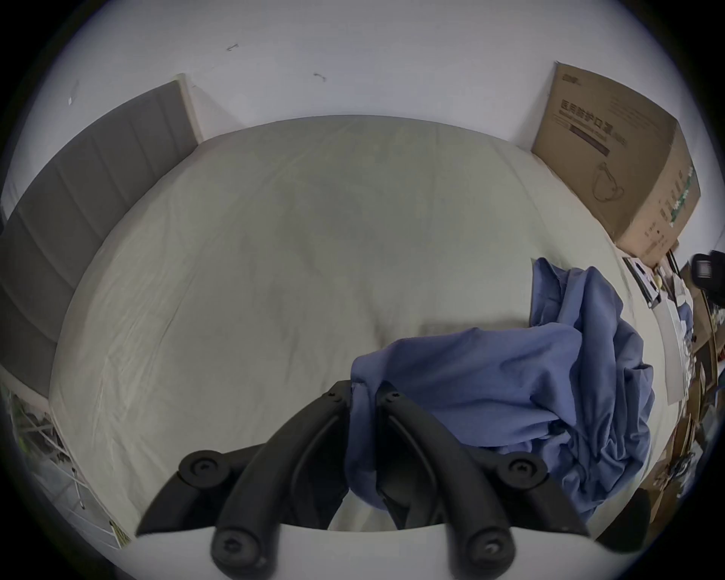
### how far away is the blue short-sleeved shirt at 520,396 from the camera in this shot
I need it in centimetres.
About 12.9 centimetres.

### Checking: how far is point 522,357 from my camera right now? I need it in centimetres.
13.9 centimetres or so.

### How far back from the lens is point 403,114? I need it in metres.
Roughly 0.634 metres.

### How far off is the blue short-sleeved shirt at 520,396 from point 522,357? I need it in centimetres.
Looks like 3.3 centimetres.

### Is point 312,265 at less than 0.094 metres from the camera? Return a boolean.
false

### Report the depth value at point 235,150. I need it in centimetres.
The depth is 45.2 centimetres.

